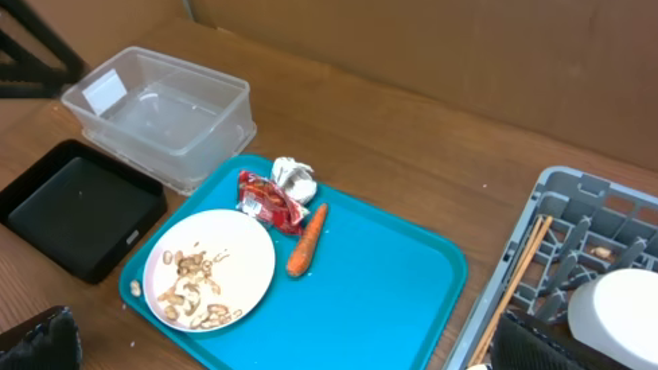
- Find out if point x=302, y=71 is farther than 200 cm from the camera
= no
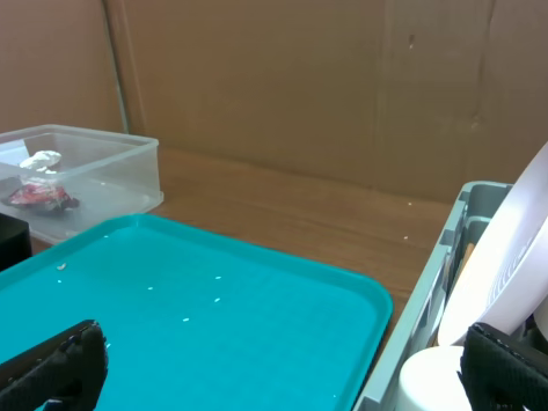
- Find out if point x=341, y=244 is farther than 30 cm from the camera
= yes
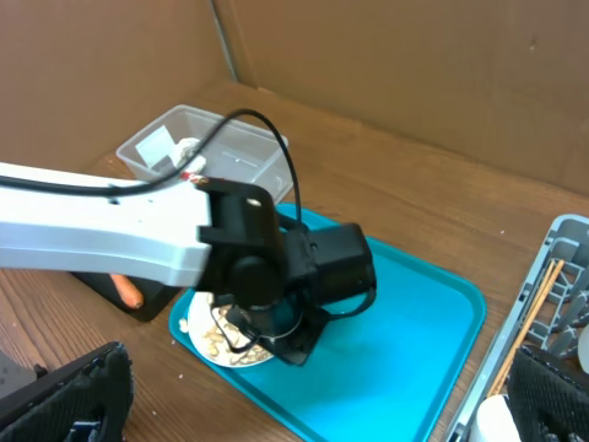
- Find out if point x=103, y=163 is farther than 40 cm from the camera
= yes
